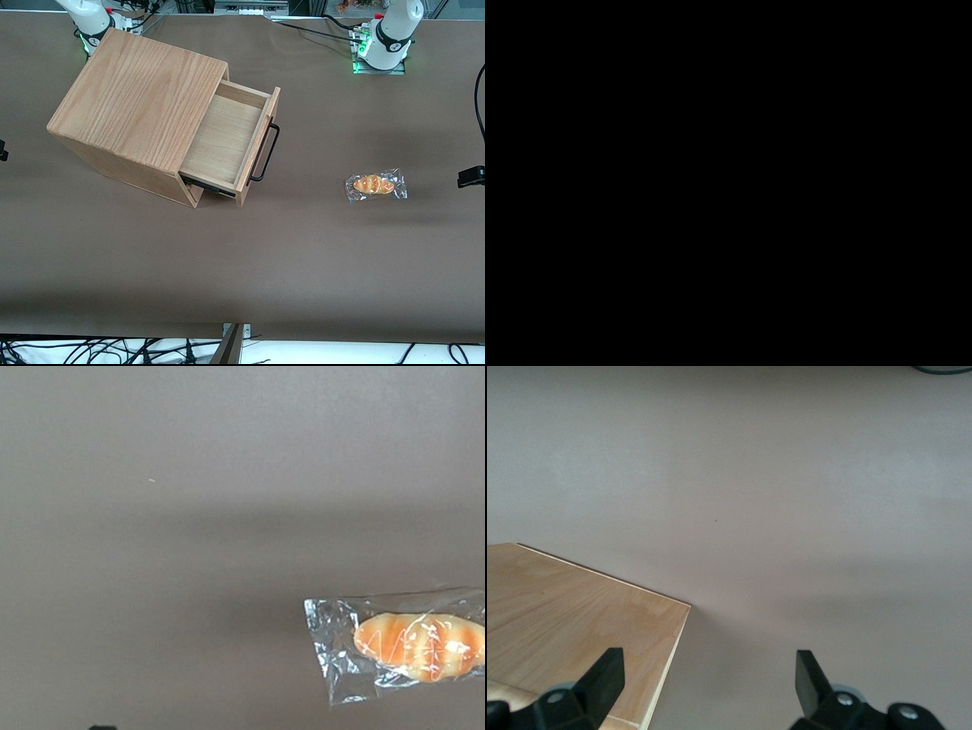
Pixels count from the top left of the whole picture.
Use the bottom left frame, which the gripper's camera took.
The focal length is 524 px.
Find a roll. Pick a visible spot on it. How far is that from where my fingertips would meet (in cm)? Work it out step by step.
Where the fingertips would meet: at (267, 710), depth ≈ 16.3 cm
Roll: at (422, 644), depth ≈ 47.1 cm
Ahead = object depth - fingertip depth = 47.1 - 16.3 = 30.8 cm
Right of the fingertips ≈ 11.7 cm
Down from the fingertips ≈ 3.9 cm
Straight-line distance = sqrt(ahead^2 + right^2 + down^2) = sqrt(30.8^2 + 11.7^2 + 3.9^2) = 33.2 cm
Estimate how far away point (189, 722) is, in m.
0.529
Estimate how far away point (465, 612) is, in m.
0.487
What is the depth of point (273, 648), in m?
0.511
